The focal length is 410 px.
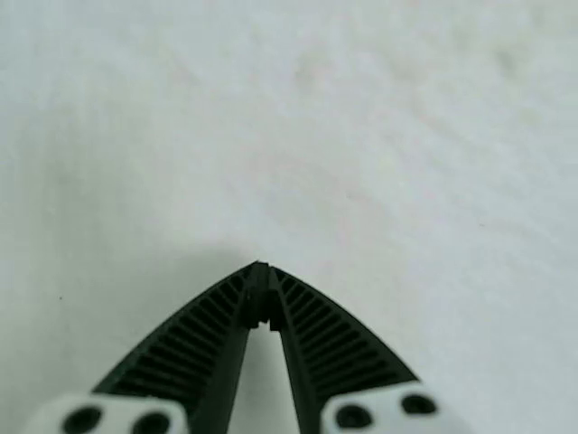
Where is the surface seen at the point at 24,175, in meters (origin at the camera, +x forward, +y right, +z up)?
(0.169, -0.109, 0.017)

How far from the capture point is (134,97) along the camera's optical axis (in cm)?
16.6

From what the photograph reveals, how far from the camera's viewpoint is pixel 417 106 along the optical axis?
0.146m

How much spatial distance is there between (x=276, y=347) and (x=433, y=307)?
0.182 feet

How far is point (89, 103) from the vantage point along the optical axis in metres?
0.169

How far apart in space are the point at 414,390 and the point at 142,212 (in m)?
0.119

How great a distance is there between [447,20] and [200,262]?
0.126 metres

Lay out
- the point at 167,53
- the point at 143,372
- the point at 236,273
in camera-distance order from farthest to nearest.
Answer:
the point at 167,53 → the point at 236,273 → the point at 143,372

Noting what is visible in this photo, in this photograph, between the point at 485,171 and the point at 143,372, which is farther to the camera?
the point at 485,171

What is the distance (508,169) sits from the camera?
0.454ft

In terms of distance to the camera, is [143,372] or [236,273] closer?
[143,372]

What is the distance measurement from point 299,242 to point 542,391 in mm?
90

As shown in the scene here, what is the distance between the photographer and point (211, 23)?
6.47 inches

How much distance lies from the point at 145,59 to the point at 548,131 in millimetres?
153

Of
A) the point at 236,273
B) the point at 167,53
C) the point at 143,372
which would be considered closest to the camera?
the point at 143,372

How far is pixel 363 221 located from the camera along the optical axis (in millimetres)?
144

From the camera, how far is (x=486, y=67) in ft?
0.472

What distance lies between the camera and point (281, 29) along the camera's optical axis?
6.26 inches

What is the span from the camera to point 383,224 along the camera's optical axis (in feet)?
0.468

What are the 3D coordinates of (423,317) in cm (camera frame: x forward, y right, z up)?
(13.8, 4.5, -3.4)

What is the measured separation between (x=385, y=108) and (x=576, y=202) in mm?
70

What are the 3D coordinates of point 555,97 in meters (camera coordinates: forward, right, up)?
(0.139, 0.091, 0.041)
